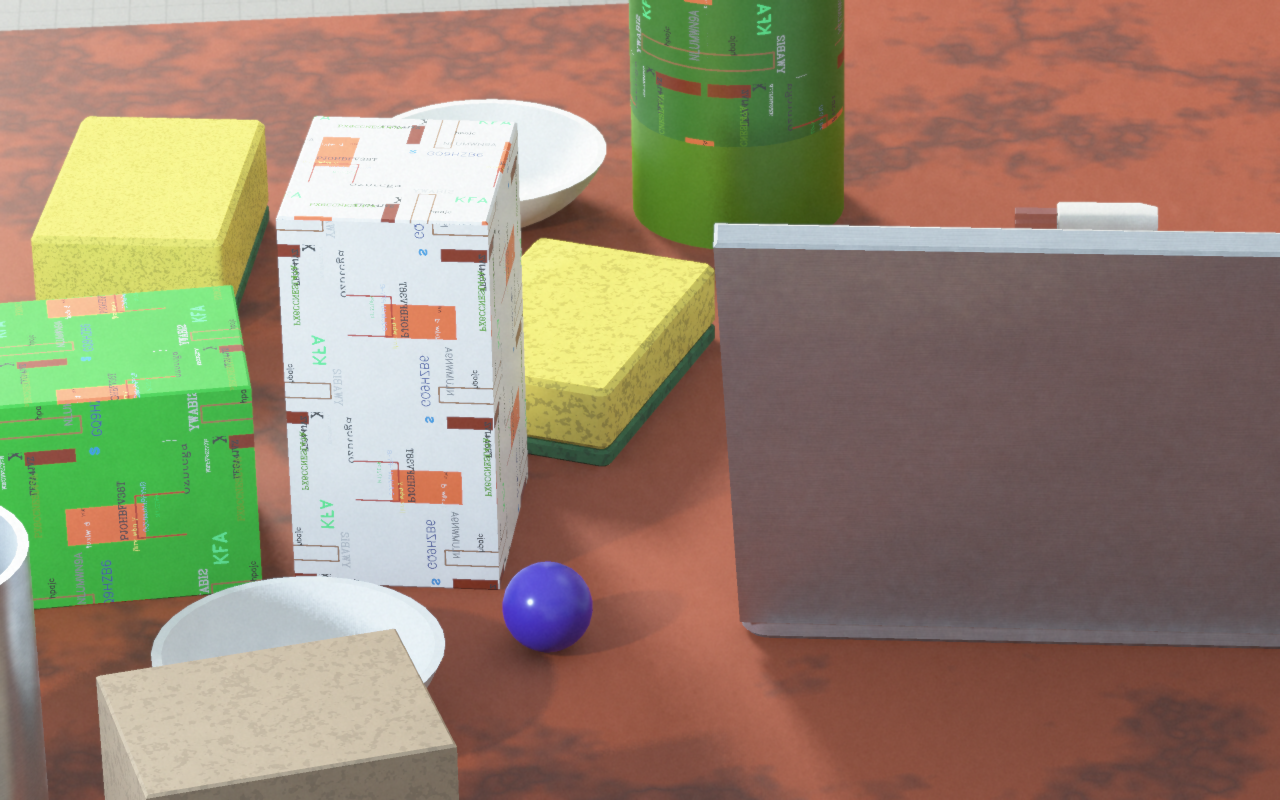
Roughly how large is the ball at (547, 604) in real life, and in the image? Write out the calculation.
Actual size ≈ 2.7 cm
Opposite edges: (547, 562), (547, 651)
Apparent size = 651 − 562 = 89 px
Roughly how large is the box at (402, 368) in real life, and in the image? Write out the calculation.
Actual size ≈ 14.7 cm
Opposite edges: (395, 119), (409, 586)
Apparent size = √((409 − 395)² + (586 − 119)²) = 467 px
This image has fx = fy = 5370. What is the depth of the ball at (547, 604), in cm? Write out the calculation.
Depth = focal length × actual size ÷ apparent size = 5370 × 2.7 ÷ 89 = 162.9 cm
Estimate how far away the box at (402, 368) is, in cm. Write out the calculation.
Depth = focal length × actual size ÷ apparent size = 5370 × 14.7 ÷ 467 = 169.0 cm
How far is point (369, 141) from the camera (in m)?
1.68
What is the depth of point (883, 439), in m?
1.55
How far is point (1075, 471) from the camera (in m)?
1.56
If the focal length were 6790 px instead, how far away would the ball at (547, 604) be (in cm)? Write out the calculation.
Depth = focal length × actual size ÷ apparent size = 6790 × 2.7 ÷ 89 = 206.0 cm
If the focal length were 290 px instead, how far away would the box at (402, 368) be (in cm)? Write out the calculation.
Depth = focal length × actual size ÷ apparent size = 290 × 14.7 ÷ 467 = 9.1 cm
